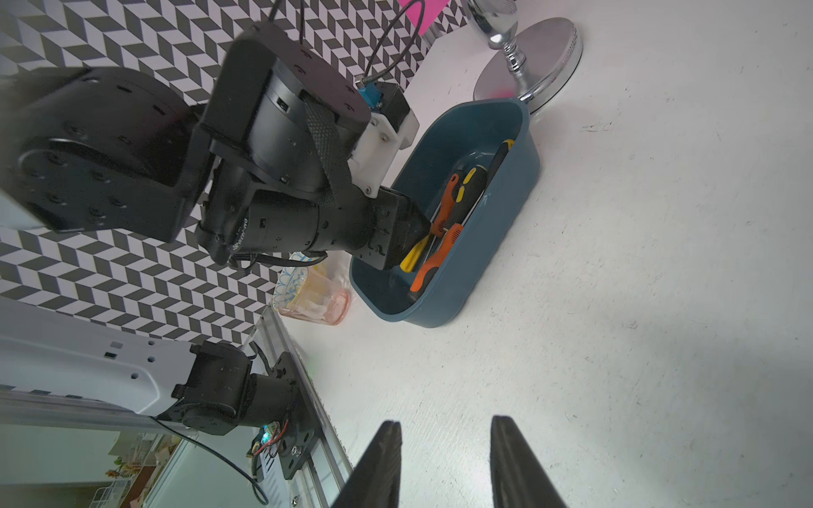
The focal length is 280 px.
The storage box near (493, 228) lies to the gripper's right.
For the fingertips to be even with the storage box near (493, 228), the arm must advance 19.8 centimeters.
